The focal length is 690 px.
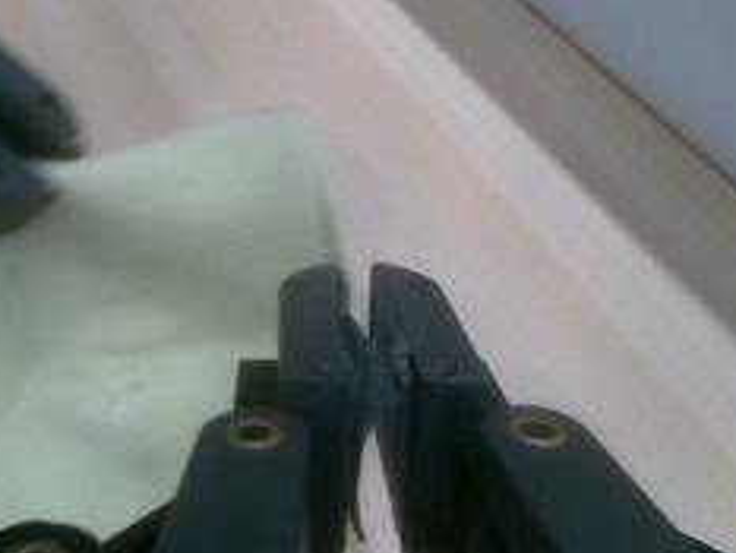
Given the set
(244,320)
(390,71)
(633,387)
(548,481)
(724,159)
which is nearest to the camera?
(548,481)

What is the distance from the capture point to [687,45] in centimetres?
16.9

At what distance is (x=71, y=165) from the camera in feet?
0.38

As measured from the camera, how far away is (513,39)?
20.6 cm

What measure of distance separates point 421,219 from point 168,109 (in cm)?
7.9

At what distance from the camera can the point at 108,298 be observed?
0.12 m

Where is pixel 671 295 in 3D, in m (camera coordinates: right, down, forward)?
(0.069, 0.004, 0.166)

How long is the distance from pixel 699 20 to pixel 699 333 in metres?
0.07

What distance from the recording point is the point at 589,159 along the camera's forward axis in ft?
0.60

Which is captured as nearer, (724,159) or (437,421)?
(437,421)

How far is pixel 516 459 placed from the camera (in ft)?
0.21

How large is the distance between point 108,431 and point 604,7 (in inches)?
6.23

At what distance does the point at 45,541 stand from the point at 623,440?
123 mm

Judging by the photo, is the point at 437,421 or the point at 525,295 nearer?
the point at 437,421

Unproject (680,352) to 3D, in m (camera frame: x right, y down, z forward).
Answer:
(0.068, 0.017, 0.159)

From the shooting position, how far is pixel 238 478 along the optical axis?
0.06 metres

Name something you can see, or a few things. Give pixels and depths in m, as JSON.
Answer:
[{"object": "cloth", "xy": [131, 323], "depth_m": 0.125}]

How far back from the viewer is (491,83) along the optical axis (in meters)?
0.20
